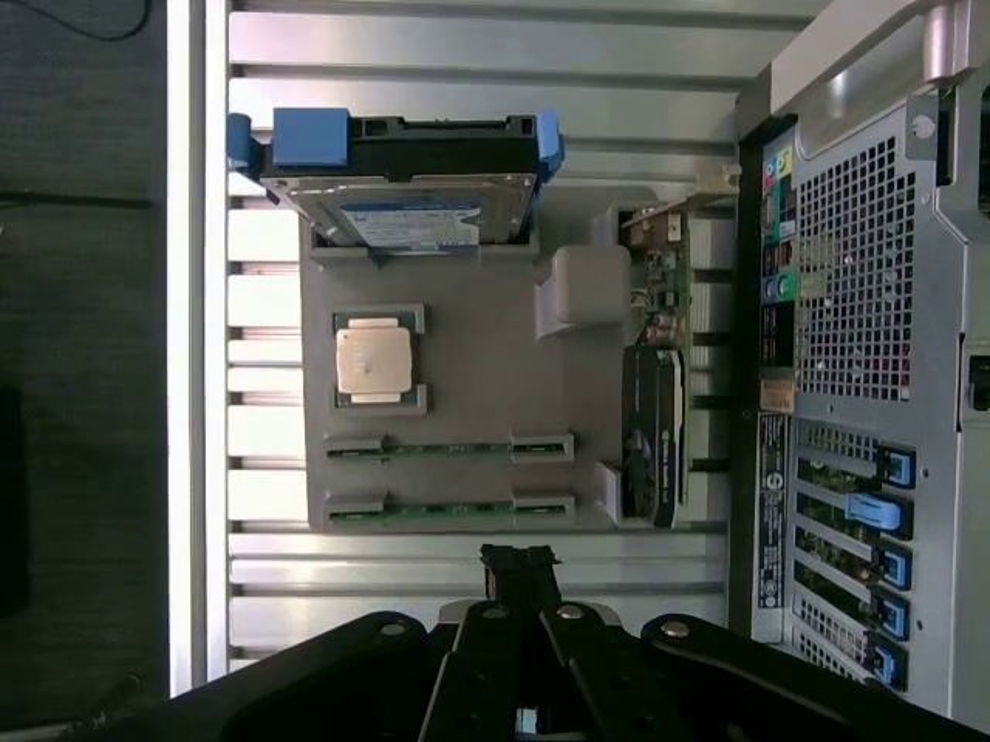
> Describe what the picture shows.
A robot gripper is above a grey holder of computer parts on a ridged metal surface, with a computer case standing on the right.
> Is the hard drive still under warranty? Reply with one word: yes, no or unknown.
Unknown
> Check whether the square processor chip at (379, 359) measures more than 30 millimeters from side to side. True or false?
True.
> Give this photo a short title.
Computer parts in a grey holder
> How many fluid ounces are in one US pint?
There are 16 US fluid ounces in one US pint.
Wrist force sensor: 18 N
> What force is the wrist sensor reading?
The wrist force sensor is reading 18 N.
